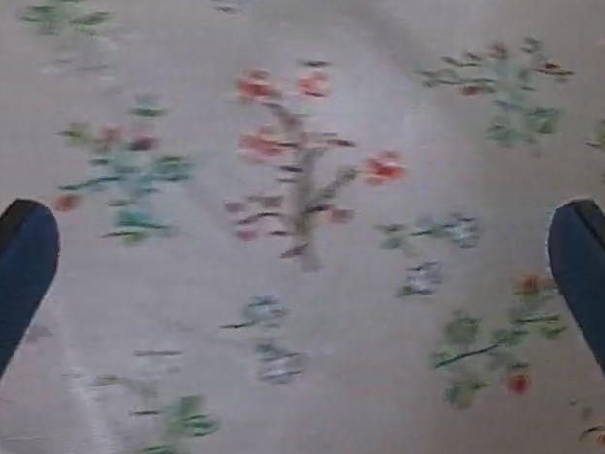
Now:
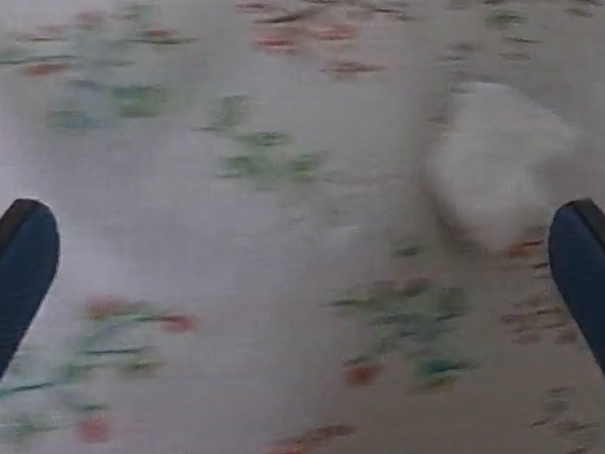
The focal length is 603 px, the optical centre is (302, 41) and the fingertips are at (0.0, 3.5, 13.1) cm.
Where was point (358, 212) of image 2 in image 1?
out of view
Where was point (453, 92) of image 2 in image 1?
out of view
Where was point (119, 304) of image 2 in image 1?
[541, 282]
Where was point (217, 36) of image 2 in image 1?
[590, 71]
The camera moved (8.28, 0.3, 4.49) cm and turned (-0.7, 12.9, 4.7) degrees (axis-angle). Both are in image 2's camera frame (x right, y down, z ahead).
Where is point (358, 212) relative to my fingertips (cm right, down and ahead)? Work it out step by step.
Match in image 1: out of view, so can't triangulate
Depth: about 15.7 cm
Right of the camera: about 1.5 cm
Down from the camera: about 4.6 cm
From the fingertips = (right, down, depth) - fingertips = (1.5, 4.6, 15.7) - (0.0, 3.5, 13.1) = (1.5, 1.1, 2.6) cm
Between the fingers? no
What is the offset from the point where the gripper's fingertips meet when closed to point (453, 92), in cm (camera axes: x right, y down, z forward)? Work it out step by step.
Match in image 1: out of view, so can't triangulate
Depth: about 18.6 cm
Right of the camera = (x - centre x) * depth / focal length = (453 - 302) * 18.6 / 603 = 4.7 cm
Down from the camera = (y - centre y) * depth / focal length = (92 - 41) * 18.6 / 603 = 1.6 cm
From the fingertips = (right, down, depth) - fingertips = (4.7, 1.6, 18.6) - (0.0, 3.5, 13.1) = (4.7, -1.9, 5.5) cm
Between the fingers? no
